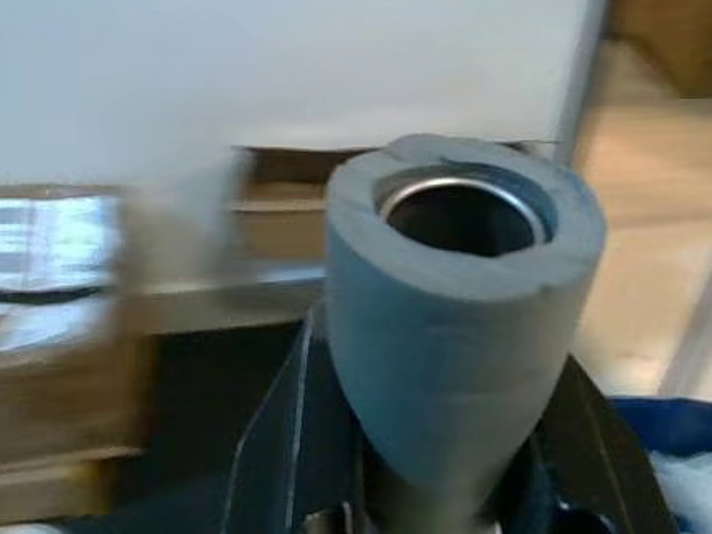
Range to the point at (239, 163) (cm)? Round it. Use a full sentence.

The distance from the camera to the point at (239, 163) is 88 cm.

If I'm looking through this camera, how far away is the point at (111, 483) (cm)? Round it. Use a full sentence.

The camera sees the point at (111, 483) at a depth of 88 cm.

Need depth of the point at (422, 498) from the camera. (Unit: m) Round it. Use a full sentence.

The distance between the lens and the point at (422, 498) is 0.07 m.

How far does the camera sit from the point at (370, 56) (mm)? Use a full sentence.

From the viewpoint of this photo, the point at (370, 56) is 814 mm away.

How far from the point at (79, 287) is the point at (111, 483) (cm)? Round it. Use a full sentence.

From the point at (111, 483) to the point at (79, 287) it is 26 cm.

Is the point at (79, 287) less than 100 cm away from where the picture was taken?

Yes

